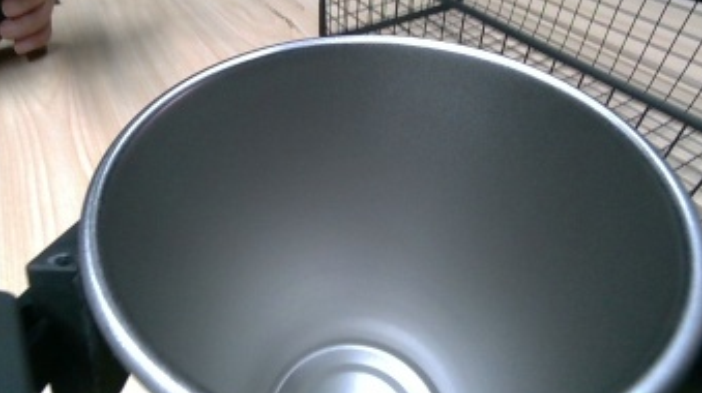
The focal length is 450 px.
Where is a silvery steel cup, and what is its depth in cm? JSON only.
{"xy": [392, 226], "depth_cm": 10.7}
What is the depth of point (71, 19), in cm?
39.8
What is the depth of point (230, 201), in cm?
9.3
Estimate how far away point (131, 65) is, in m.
0.34
